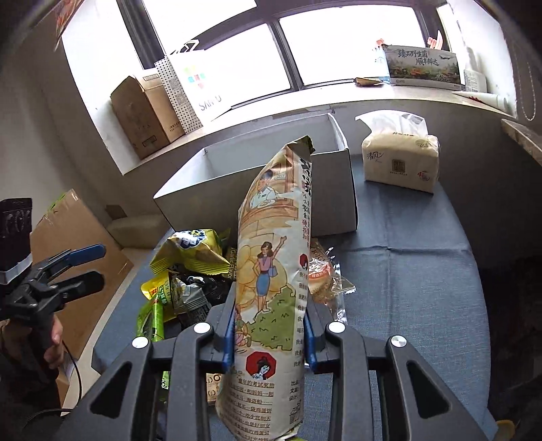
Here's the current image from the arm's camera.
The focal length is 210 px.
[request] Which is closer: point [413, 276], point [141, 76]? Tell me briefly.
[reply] Point [413, 276], it seems.
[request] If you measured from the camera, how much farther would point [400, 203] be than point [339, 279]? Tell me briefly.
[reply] By about 0.074 metres.
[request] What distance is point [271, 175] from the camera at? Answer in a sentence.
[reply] Point [271, 175] sits about 0.111 metres away.
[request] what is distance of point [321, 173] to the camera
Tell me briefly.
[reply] 0.222 metres from the camera.
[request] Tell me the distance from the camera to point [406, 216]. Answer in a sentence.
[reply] I'd estimate 0.255 metres.
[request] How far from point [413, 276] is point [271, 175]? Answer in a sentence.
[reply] I'd say 0.199 metres.
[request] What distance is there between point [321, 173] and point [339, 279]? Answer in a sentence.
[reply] It comes to 0.117 metres.
